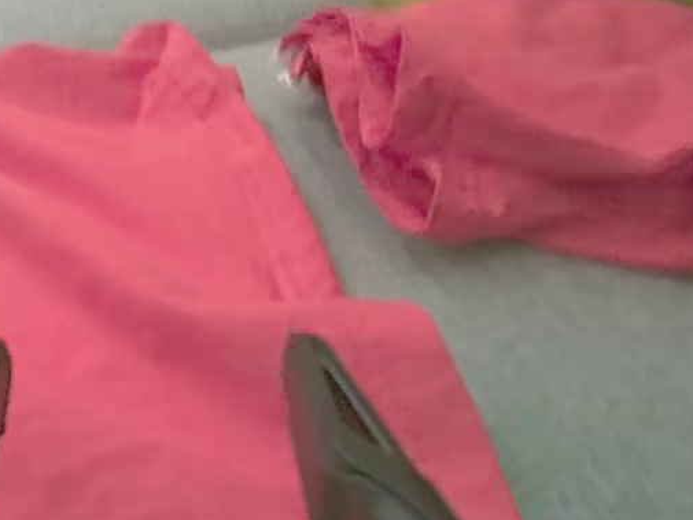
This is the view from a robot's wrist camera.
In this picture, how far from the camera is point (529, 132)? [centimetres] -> About 20.4 cm
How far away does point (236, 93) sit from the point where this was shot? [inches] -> About 10.1 in
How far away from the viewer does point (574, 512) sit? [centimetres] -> About 15.5 cm
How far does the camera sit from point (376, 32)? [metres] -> About 0.209 m
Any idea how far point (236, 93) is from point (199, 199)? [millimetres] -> About 54 mm
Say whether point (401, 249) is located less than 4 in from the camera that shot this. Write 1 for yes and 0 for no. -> 0
